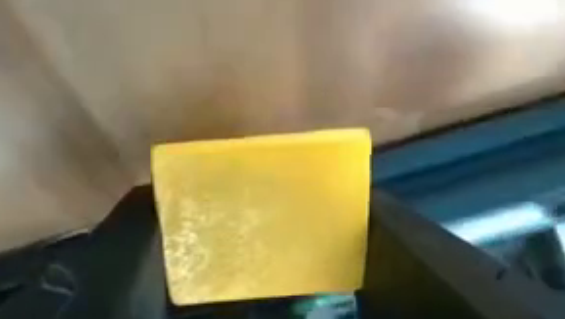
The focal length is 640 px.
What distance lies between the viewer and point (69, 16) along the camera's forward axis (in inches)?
3.17

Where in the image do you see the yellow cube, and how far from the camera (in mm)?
(262, 218), 93 mm

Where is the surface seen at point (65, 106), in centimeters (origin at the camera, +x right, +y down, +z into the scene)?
(-3.7, -0.9, 10.4)

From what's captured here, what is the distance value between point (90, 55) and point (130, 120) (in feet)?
0.088

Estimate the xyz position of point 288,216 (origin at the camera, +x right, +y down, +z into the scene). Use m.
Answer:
(0.001, 0.008, 0.093)

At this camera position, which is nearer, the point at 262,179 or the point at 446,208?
the point at 262,179

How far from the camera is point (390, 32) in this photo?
11.3 centimetres

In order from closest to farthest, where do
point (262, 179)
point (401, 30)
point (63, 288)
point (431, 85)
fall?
1. point (63, 288)
2. point (262, 179)
3. point (401, 30)
4. point (431, 85)

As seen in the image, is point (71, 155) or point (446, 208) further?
point (446, 208)

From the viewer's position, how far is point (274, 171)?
9.0 centimetres

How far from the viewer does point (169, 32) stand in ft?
0.300

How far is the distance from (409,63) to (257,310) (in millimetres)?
60

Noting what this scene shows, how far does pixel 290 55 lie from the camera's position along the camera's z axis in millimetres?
109

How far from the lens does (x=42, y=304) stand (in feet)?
0.213

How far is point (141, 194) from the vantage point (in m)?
0.101

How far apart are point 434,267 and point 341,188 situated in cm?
1.9

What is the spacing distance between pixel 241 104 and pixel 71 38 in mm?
43

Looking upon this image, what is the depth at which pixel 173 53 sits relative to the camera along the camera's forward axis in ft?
0.318
